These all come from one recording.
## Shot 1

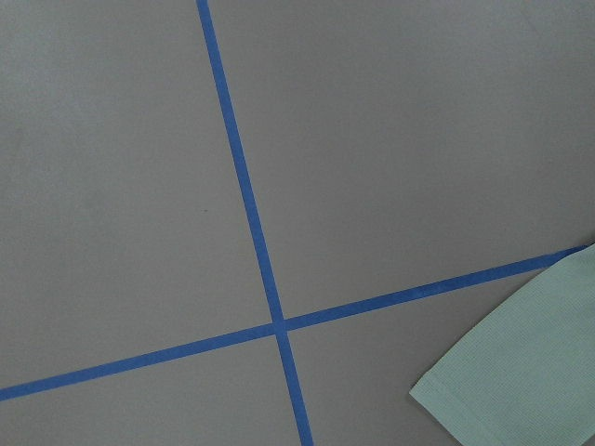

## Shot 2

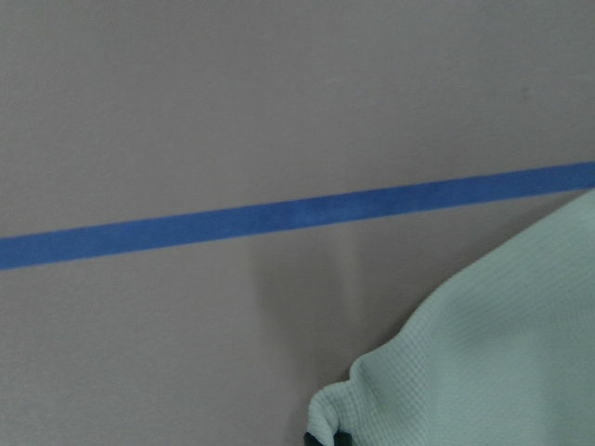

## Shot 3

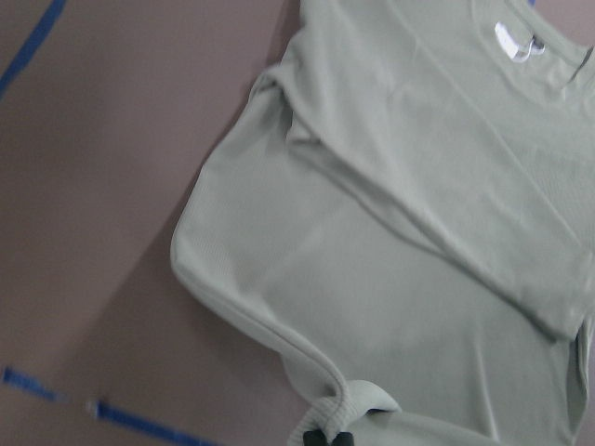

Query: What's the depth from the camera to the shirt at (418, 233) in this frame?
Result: 432 mm.
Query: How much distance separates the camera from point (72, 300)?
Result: 323 mm.
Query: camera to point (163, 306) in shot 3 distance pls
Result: 343 mm.
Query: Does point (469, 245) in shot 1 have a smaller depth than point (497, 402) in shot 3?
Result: Yes.
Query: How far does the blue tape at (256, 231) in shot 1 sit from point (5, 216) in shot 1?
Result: 229 mm.
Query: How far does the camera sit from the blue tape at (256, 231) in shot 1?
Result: 373 mm.
